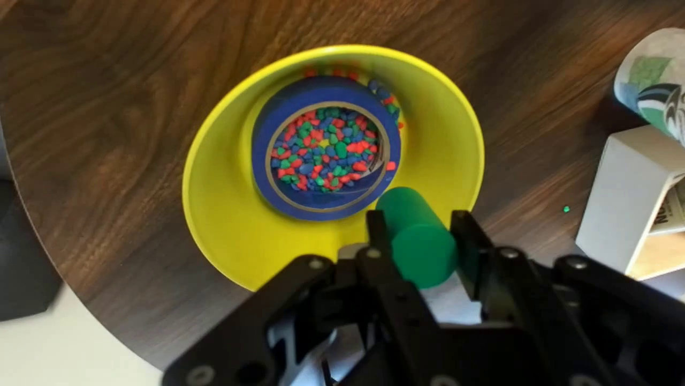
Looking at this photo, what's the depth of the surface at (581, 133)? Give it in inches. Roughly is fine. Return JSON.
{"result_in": 13}
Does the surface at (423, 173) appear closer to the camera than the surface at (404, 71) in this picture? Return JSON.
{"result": false}
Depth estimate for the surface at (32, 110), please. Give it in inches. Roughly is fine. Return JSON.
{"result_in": 9}
